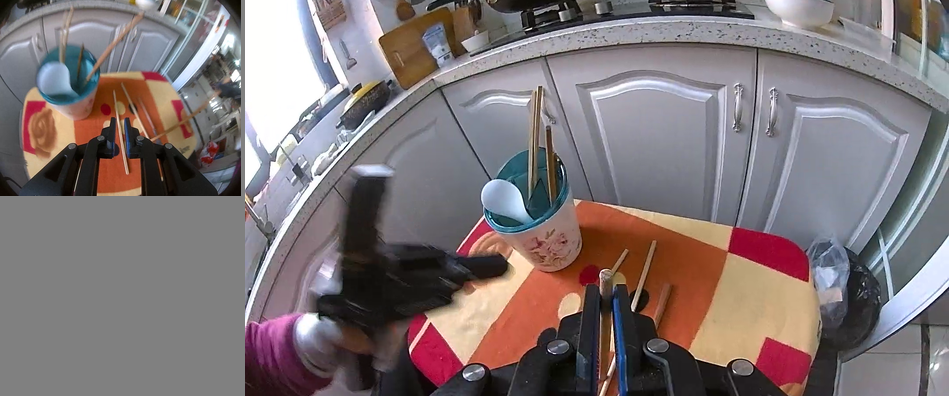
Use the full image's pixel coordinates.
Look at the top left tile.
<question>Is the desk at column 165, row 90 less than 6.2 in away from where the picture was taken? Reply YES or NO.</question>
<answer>NO</answer>
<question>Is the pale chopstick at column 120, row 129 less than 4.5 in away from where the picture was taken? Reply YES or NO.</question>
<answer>NO</answer>
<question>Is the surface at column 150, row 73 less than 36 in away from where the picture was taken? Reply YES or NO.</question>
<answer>YES</answer>
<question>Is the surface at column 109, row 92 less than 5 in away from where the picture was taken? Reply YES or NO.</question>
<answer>NO</answer>
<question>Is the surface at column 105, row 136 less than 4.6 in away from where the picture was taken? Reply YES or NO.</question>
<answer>YES</answer>
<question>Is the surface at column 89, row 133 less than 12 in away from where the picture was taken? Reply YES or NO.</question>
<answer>YES</answer>
